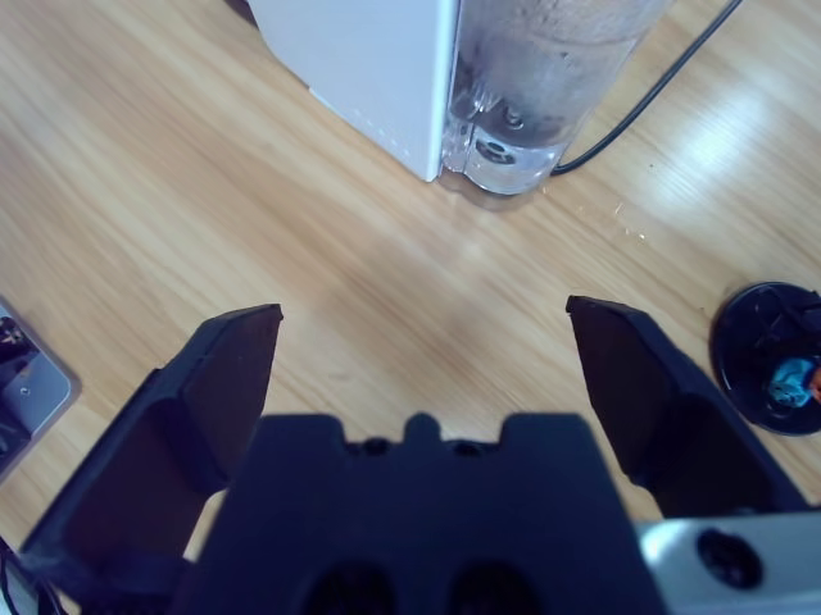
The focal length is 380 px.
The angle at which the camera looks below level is 77°.
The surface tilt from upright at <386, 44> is 0°.
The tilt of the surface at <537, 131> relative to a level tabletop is 88°.
